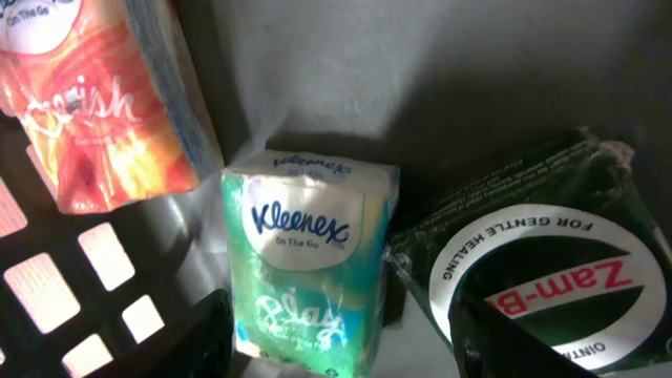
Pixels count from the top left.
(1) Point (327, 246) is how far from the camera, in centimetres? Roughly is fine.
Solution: 10 centimetres
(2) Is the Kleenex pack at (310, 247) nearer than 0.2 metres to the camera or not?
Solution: yes
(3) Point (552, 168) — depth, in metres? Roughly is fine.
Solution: 0.08 metres
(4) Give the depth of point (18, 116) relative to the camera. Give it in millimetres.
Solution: 106 millimetres
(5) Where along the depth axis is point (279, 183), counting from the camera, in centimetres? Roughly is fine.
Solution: 10 centimetres
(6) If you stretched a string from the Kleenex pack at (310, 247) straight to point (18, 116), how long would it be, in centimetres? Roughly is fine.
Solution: 10 centimetres
